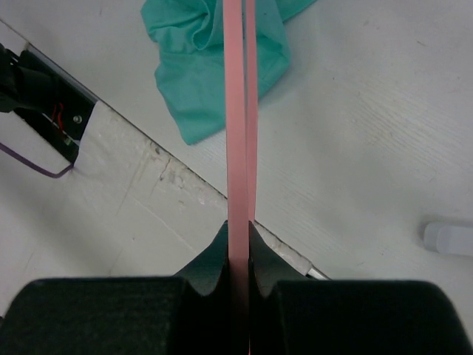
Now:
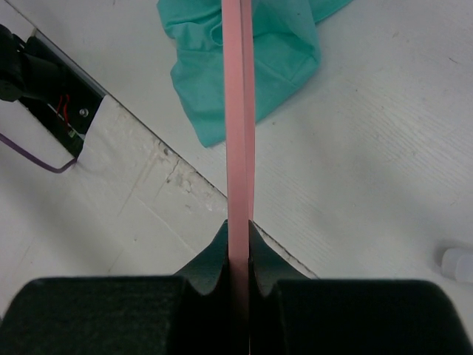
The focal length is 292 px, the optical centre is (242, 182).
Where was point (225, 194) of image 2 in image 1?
[216, 187]
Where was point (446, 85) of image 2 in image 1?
[417, 67]
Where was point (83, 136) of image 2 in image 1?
[78, 142]
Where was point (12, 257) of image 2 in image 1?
[16, 264]
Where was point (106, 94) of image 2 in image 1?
[98, 100]
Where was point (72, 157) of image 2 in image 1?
[68, 163]
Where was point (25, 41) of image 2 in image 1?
[18, 54]
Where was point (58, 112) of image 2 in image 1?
[52, 121]
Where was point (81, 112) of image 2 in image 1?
[75, 118]
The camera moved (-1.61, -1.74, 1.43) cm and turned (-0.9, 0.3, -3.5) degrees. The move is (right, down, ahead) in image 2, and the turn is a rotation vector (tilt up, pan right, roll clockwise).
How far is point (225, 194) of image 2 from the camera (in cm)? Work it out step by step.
In image 1: (216, 187)
Lens distortion: small
Corrected for the turn = (216, 187) rotated by (0.9, -0.3, 3.5) degrees = (214, 181)
Shift in y = 181 - 194 = -13 px
Pixels from centre = 181 - 182 = -1 px
Depth = (focal length · move down - pixels from centre · move ahead) / shift = (292 · (-1.74) - (-1) · 1.43) / (-13) = (-508.08 - (-1.43)) / (-13) = -506.65 / (-13) = 39.0 cm
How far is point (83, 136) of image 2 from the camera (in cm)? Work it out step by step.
In image 1: (78, 142)
Lens distortion: small
Corrected for the turn = (78, 142) rotated by (0.9, -0.3, 3.5) degrees = (78, 127)
Shift in y = 127 - 136 = -9 px, too small to triangulate
Depth by eye ≈ 47.1 cm
